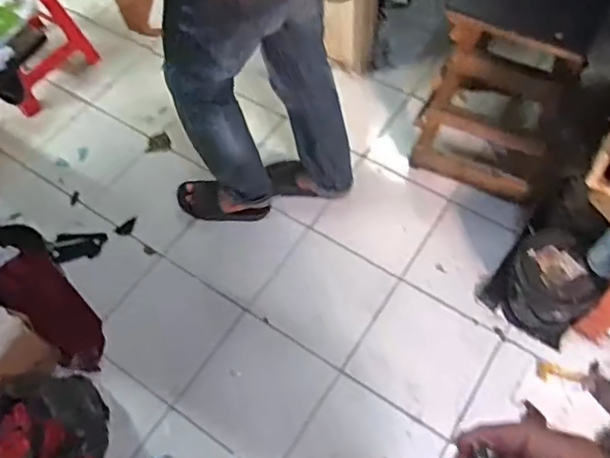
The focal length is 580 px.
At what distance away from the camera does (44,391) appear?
1289 millimetres

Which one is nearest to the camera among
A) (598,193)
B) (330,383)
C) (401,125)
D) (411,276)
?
(598,193)

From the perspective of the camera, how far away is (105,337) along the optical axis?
1529mm

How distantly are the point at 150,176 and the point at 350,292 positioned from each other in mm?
726

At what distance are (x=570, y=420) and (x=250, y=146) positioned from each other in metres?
1.040

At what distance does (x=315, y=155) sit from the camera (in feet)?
5.070

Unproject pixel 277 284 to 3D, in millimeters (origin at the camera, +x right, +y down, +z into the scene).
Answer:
(-74, 149, 1580)

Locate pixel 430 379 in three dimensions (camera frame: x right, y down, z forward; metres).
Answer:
(0.315, 0.373, 1.440)

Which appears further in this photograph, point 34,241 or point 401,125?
point 401,125

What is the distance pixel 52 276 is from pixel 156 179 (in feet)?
1.405

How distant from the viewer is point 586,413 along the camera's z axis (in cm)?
137.3

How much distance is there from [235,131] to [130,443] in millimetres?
802

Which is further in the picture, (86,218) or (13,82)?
(86,218)

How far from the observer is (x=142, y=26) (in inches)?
43.60

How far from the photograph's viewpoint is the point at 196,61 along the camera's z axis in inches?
45.46

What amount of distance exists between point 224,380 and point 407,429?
46.4 cm

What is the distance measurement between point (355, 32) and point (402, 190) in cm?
55.2

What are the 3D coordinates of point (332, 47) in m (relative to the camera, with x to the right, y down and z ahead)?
(0.094, -0.605, 1.897)

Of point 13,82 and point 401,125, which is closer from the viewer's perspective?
point 13,82

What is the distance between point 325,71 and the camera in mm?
1374

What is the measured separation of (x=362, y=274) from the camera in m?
1.567

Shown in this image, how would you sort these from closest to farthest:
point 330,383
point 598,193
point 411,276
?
point 598,193 < point 330,383 < point 411,276

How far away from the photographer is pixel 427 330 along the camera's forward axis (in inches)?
58.44
